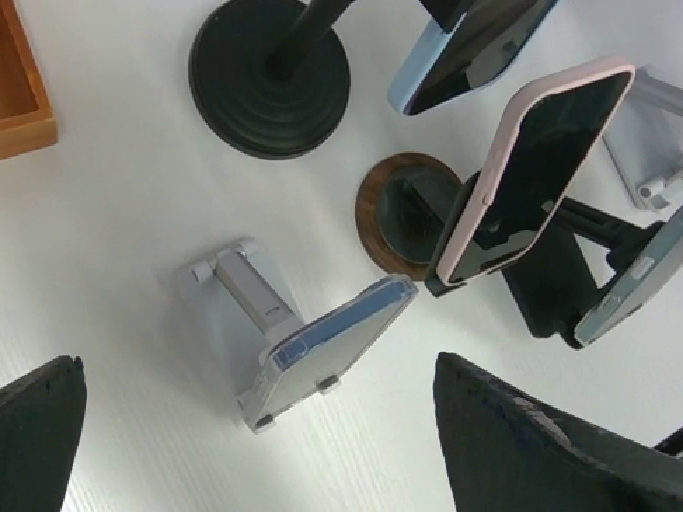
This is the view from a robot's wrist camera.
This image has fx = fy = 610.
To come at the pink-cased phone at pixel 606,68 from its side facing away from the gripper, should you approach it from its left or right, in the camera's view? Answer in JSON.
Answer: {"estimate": "right"}
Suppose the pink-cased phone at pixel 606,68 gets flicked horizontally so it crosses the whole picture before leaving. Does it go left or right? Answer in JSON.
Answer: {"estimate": "left"}
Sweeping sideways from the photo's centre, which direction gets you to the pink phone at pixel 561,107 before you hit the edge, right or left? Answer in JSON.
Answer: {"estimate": "right"}
